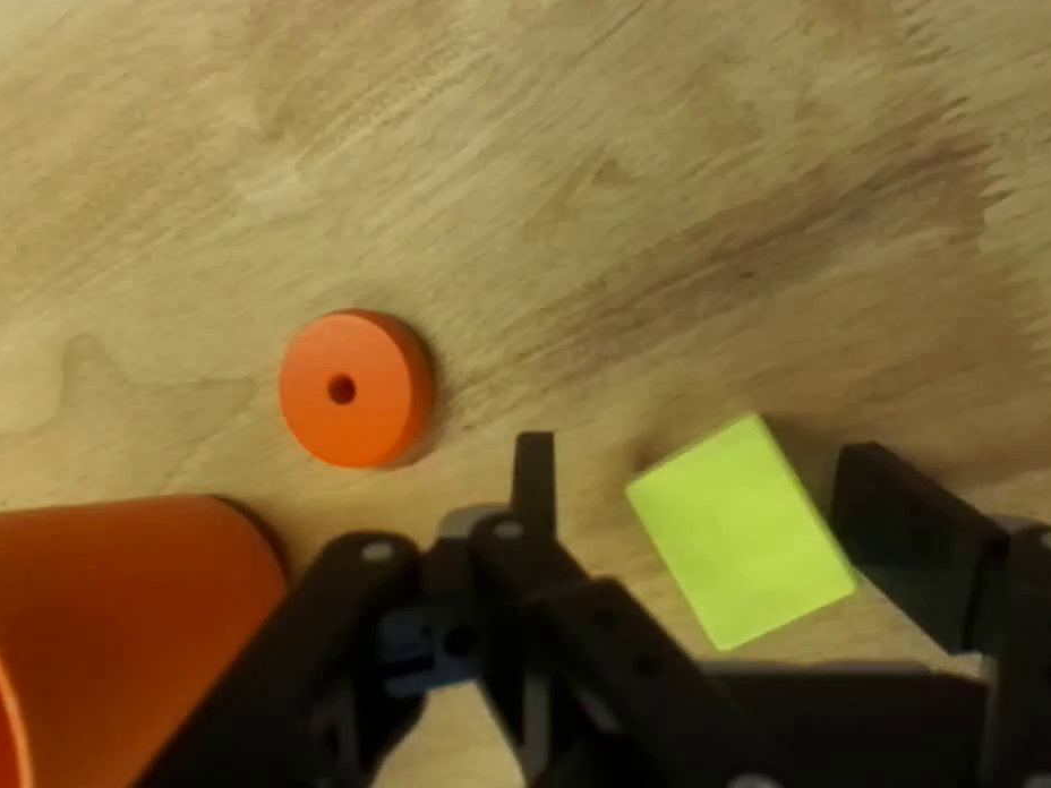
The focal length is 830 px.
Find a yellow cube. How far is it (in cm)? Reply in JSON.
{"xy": [738, 532], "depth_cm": 15.2}
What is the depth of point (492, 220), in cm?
18.6
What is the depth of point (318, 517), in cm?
20.8
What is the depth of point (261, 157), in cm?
20.6
